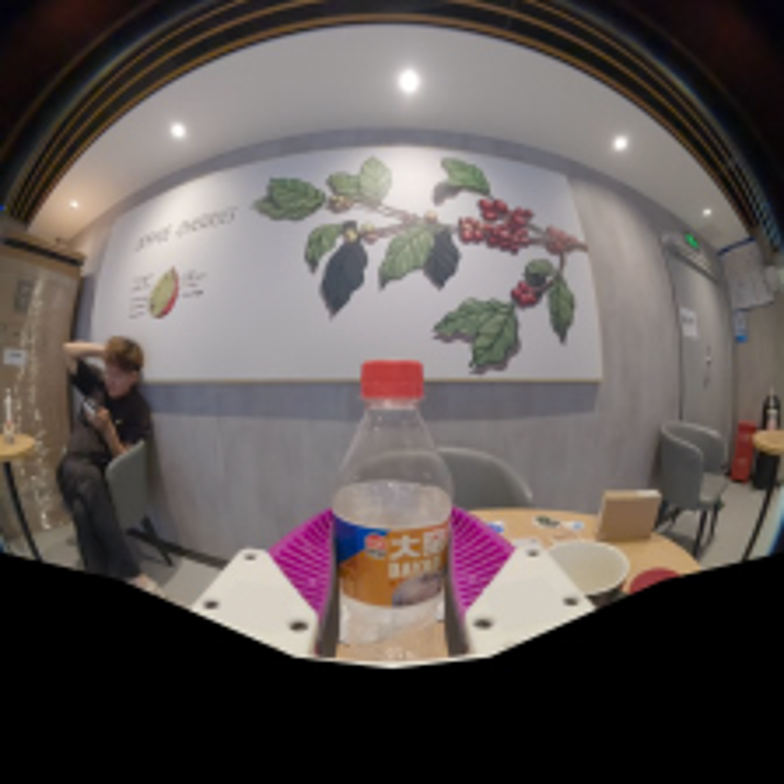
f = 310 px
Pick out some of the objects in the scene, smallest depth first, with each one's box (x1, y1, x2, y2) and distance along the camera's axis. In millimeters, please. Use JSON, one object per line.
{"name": "white bowl", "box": [550, 542, 630, 606], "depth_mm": 178}
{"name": "brown cardboard box", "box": [595, 490, 662, 542], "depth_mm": 322}
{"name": "gray chair", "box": [438, 444, 532, 511], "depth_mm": 1070}

